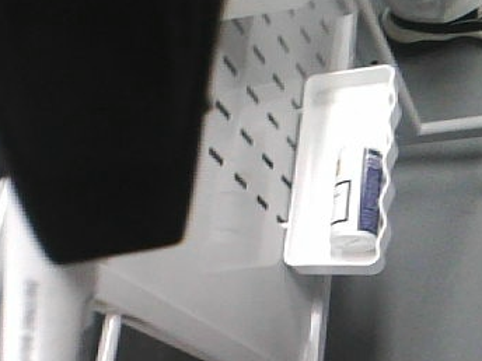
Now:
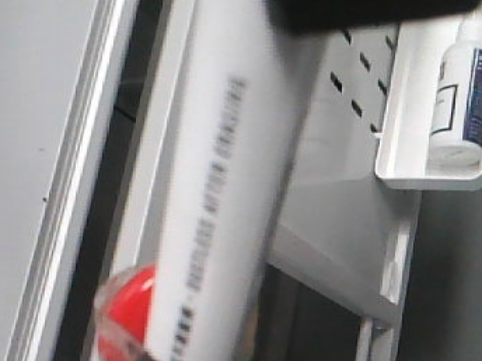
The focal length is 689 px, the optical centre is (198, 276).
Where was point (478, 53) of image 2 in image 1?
[367, 152]
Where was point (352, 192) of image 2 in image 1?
[264, 278]
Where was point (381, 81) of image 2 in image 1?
[285, 177]
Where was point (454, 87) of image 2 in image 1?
[348, 182]
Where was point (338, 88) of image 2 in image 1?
[243, 187]
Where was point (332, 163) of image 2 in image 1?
[241, 253]
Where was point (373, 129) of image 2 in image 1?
[279, 220]
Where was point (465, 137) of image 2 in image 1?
[360, 227]
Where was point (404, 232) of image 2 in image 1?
[317, 314]
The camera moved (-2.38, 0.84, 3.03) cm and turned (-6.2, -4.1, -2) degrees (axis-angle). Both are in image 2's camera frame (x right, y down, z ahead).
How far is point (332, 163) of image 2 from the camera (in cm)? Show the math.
Match in image 1: (241, 253)
Lens distortion: small
Corrected for the turn = (241, 253) rotated by (6.2, 4.1, 2) degrees = (294, 180)
Disparity in x = 294 - 332 = -38 px
Pixels from centre = 294 - 198 = 96 px
Depth = (focal length * move right - pixels from centre * move ahead) / disparity = (689 * (-2.38) - 96 * 3.03) / (-38) = (-1639.82 - 290.88) / (-38) = -1930.7 / (-38) = 50.8 cm
